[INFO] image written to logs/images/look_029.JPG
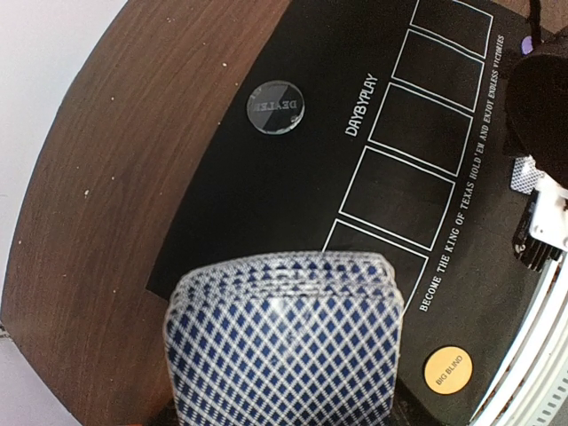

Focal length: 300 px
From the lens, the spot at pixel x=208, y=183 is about 12 inches away.
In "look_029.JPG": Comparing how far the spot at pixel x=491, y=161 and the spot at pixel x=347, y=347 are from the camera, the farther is the spot at pixel x=491, y=161.
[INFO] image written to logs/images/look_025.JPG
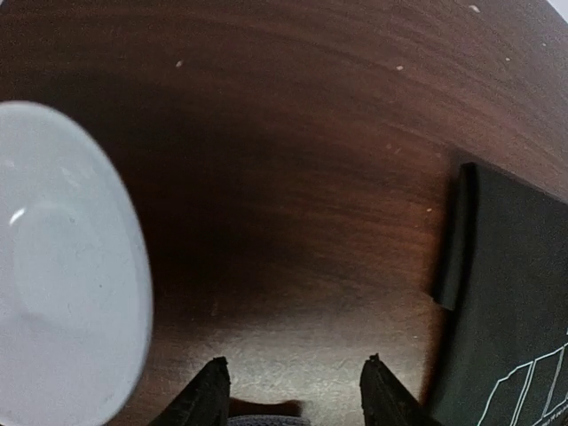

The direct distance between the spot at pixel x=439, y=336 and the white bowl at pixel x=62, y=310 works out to 8 inches.
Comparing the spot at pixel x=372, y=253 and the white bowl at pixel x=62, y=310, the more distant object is the spot at pixel x=372, y=253.
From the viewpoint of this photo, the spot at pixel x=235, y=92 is 5 inches away.
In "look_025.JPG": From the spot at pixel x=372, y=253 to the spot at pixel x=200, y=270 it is 3 inches.
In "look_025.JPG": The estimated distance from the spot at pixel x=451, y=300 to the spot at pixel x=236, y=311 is 5 inches.
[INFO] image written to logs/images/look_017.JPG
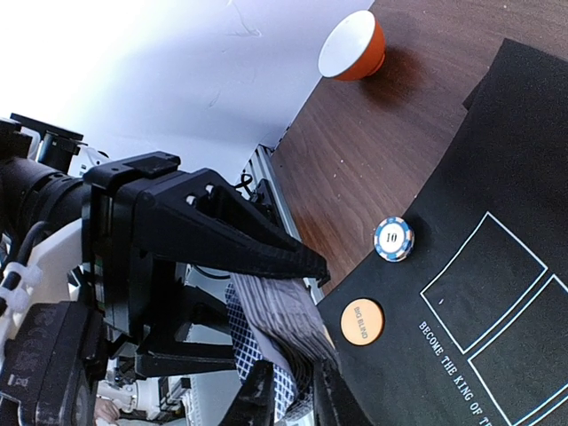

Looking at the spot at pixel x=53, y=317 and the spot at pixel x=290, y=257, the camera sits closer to the spot at pixel x=53, y=317.
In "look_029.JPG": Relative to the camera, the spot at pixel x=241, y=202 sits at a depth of 12 inches.
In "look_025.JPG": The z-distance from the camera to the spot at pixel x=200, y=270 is 5 inches.
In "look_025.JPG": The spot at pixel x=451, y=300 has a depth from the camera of 6 inches.
